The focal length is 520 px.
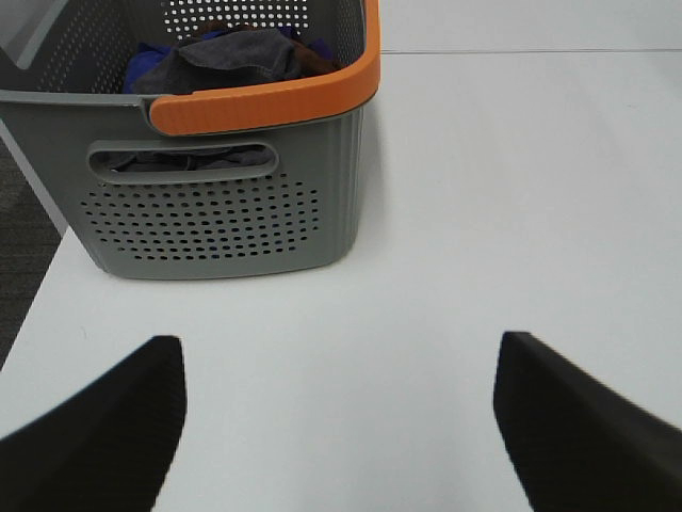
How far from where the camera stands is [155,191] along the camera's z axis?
0.363m

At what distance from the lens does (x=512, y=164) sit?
55.1 cm

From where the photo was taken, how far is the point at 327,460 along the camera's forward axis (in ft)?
1.151

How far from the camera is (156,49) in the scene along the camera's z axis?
22.45 inches

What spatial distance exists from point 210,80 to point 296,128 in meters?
0.168

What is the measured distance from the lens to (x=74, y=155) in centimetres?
34.0

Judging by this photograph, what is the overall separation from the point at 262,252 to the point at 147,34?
0.356 metres

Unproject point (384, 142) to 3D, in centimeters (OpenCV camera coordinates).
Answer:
(5.0, -10.0, 57.9)

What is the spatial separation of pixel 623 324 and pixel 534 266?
3.19 inches

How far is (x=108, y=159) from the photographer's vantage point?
14.23 inches

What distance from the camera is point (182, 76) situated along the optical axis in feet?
1.518

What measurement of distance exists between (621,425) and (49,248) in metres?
1.541

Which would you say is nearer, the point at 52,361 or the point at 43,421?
the point at 43,421

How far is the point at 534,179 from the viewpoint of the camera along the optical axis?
0.535m

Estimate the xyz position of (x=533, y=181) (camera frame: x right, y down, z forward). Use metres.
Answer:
(0.196, -0.051, 0.533)

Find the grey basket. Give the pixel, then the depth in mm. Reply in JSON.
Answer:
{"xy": [213, 228], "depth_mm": 396}

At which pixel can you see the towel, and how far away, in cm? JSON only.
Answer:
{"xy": [230, 59], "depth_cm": 52.0}

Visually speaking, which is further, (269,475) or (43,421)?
(269,475)

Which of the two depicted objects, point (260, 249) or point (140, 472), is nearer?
point (140, 472)

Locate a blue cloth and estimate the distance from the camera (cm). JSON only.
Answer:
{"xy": [143, 63], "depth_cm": 54.7}
